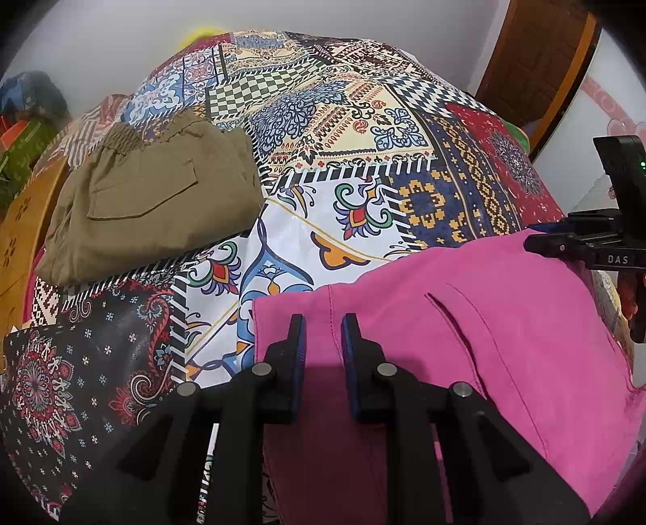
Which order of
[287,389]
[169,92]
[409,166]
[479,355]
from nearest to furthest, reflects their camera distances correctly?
[287,389] → [479,355] → [409,166] → [169,92]

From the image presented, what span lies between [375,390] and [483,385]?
2.72 inches

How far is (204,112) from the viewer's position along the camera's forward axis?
315mm

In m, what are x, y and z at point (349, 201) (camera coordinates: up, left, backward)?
(0.043, -0.019, -0.178)

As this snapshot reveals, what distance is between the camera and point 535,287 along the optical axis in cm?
11.7

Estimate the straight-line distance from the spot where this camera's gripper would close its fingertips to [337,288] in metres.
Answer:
0.021

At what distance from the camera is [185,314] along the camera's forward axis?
0.473 ft

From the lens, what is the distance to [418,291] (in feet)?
0.434

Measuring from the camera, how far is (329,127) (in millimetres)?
188

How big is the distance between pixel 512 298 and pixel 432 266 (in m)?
0.056

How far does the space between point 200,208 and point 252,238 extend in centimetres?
6.2

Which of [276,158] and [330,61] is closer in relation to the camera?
[276,158]

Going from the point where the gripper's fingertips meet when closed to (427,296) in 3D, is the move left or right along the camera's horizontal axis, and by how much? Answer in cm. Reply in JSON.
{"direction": "right", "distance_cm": 5.7}

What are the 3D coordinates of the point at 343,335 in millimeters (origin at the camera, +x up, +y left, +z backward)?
(-34, -9, -108)

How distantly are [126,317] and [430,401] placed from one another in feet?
0.569

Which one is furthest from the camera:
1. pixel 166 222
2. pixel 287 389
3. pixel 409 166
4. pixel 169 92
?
pixel 169 92

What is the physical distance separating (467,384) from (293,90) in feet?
1.206

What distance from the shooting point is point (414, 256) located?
0.147 meters

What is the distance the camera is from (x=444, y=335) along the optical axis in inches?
4.32

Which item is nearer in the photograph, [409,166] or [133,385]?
[133,385]

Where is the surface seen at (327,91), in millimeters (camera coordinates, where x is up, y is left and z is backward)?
(173, -4, -213)

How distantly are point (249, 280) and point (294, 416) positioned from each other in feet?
0.311

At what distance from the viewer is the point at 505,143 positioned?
26.5 cm

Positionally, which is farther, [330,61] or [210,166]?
[330,61]

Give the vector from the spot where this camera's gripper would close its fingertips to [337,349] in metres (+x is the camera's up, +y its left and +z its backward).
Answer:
(-0.008, -0.007, 0.016)

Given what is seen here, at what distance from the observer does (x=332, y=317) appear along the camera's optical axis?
124 mm

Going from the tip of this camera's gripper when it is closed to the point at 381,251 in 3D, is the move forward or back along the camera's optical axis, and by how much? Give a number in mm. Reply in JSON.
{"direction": "forward", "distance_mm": 35}
